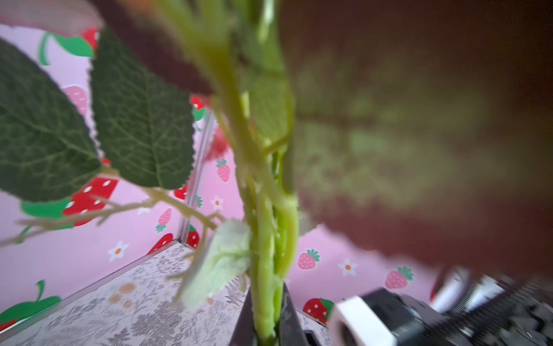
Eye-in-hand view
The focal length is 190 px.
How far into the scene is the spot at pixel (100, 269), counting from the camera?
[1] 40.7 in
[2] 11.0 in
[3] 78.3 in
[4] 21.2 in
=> [4] 21.2 in
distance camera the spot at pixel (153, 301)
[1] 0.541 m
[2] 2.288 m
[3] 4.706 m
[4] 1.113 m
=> [1] 0.541 m
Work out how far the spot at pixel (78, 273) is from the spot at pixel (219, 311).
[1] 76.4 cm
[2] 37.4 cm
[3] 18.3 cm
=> [2] 37.4 cm
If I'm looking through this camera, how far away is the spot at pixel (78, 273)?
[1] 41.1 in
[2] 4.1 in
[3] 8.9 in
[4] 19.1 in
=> [4] 19.1 in
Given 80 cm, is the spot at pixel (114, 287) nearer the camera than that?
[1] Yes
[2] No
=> [1] Yes
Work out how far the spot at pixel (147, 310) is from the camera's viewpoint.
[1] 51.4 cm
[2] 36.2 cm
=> [1] 51.4 cm
